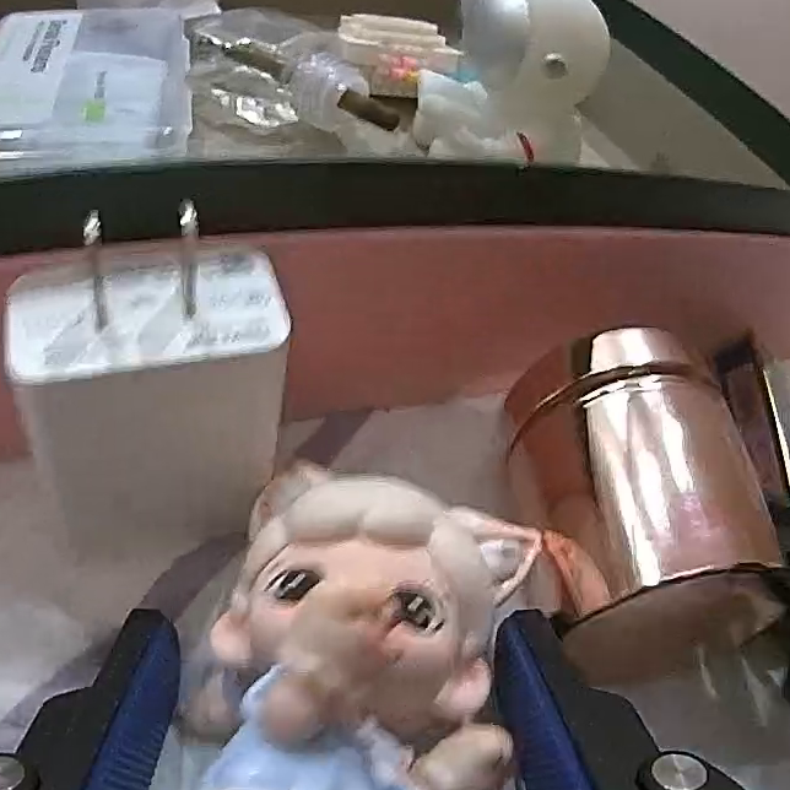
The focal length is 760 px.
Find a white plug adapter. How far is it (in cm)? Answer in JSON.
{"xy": [152, 414], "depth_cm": 10.4}
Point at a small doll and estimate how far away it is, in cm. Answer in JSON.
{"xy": [348, 708], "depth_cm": 8.8}
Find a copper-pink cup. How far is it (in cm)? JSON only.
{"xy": [655, 487], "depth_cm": 11.8}
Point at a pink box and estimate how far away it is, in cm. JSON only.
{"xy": [471, 315], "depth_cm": 14.3}
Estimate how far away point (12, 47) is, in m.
0.171
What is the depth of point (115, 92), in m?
0.168
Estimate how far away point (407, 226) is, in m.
0.123
